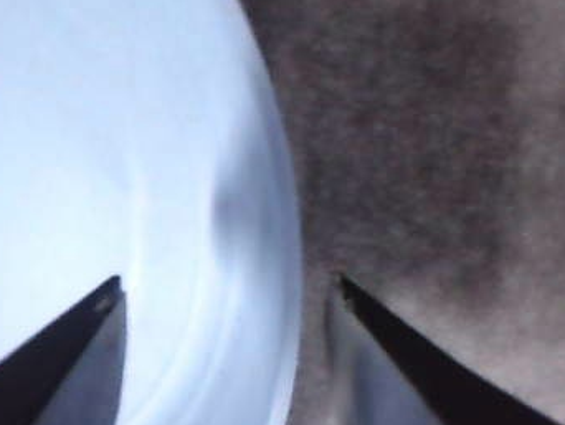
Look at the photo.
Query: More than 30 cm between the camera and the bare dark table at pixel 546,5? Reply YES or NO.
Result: NO
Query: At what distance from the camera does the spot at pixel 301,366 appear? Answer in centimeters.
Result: Approximately 15.2 cm.
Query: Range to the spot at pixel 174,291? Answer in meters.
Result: Around 0.141 m.
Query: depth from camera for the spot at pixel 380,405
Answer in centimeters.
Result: Close to 10.6 cm.
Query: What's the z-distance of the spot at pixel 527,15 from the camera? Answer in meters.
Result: Maybe 0.120 m.
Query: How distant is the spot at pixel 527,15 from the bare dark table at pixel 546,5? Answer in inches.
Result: Straight line: 0.1 in.
